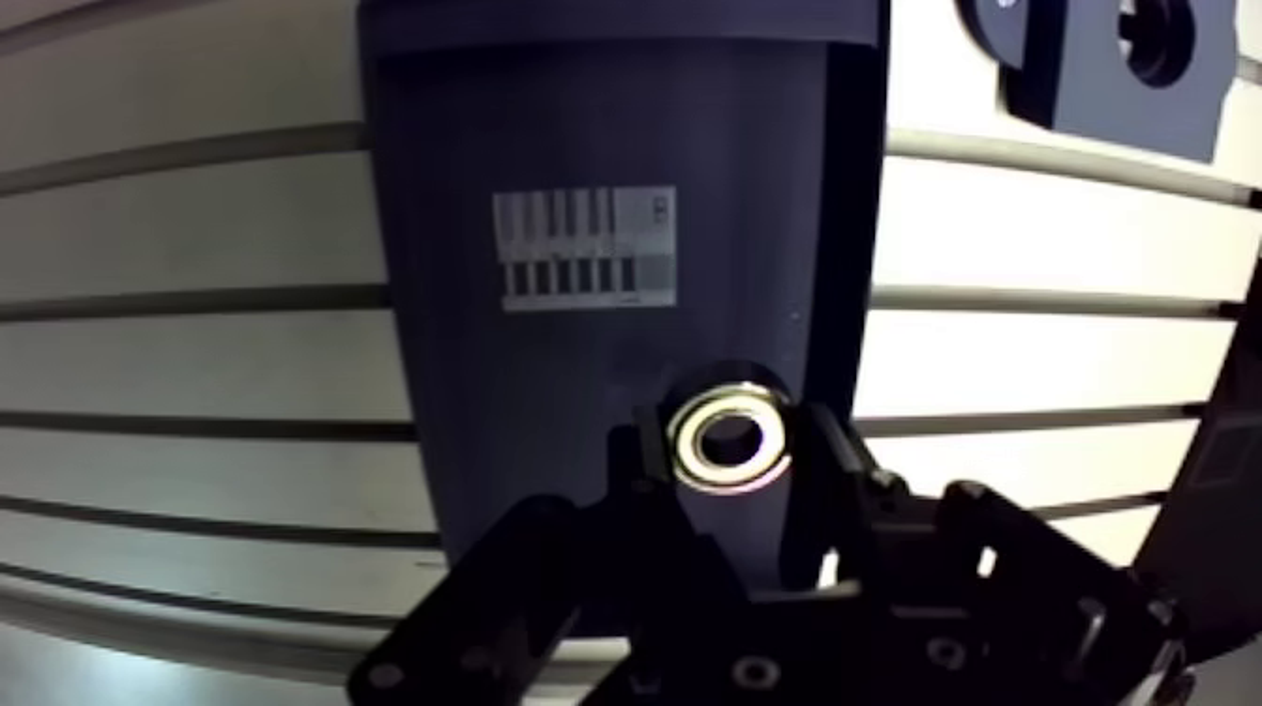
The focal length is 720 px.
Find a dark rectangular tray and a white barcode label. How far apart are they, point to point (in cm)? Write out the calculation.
Dark rectangular tray: at (562, 134), depth ~ 18.5 cm
White barcode label: at (584, 246), depth ~ 20.0 cm
Difference across the image ~ 2.9 cm
Depth difference = 20.0 - 18.5 = 1.5 cm
Distance = sqrt(difference across the image**2 + depth difference**2) = sqrt(2.9**2 + 1.5**2) = 3.3 cm
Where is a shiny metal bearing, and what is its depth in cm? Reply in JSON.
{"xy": [733, 436], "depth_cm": 18.2}
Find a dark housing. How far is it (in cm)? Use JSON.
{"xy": [1108, 70], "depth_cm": 15.5}
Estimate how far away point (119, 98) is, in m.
0.176
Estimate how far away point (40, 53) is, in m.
0.165
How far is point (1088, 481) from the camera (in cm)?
25.9
